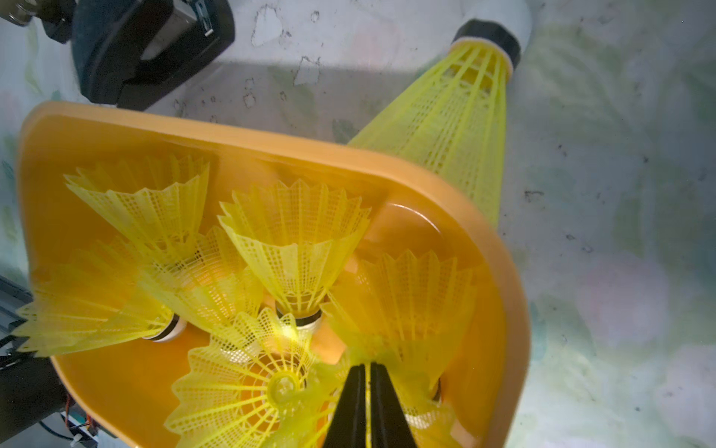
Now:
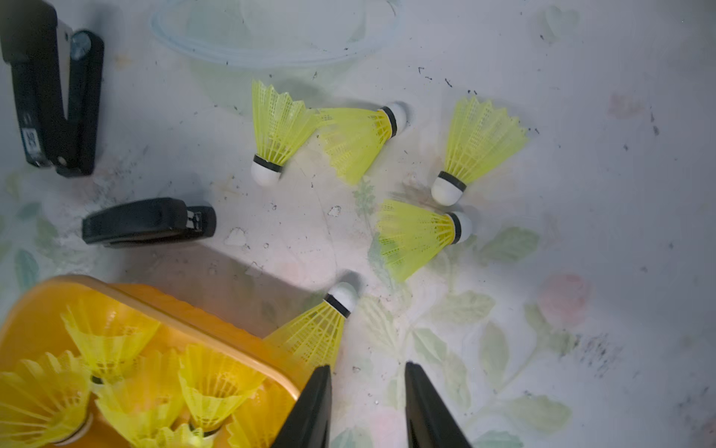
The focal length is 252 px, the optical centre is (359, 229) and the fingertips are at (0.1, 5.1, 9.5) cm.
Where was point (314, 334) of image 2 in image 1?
[454, 94]
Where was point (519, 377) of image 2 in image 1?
out of view
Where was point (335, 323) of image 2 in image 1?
[492, 71]
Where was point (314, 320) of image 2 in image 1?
[444, 74]
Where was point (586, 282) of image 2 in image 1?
out of view
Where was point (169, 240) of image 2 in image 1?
[184, 72]
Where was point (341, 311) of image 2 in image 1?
[503, 46]
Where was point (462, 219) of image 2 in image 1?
out of view
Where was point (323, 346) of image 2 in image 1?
[480, 113]
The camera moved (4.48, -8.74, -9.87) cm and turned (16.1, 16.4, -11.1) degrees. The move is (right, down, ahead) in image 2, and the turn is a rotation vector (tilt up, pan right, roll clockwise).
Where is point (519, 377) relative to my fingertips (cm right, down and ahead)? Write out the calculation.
In image 1: out of view, so can't triangulate
Depth by eye ≈ 22.0 cm
Right of the camera ≈ 14.0 cm
Down from the camera ≈ 12.0 cm
From the fingertips = (right, down, depth) - fingertips = (14.0, 12.0, 22.0) - (0.1, 5.1, 9.5) = (13.9, 6.9, 12.5) cm
Between the fingers? no
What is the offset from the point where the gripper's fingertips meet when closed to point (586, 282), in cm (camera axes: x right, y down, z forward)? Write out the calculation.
In image 1: out of view, so can't triangulate
Depth by eye ≈ 22.6 cm
Right of the camera ≈ 20.5 cm
Down from the camera ≈ 4.4 cm
From the fingertips = (right, down, depth) - fingertips = (20.5, 4.4, 22.6) - (0.1, 5.1, 9.5) = (20.4, -0.7, 13.1) cm
Between the fingers? no
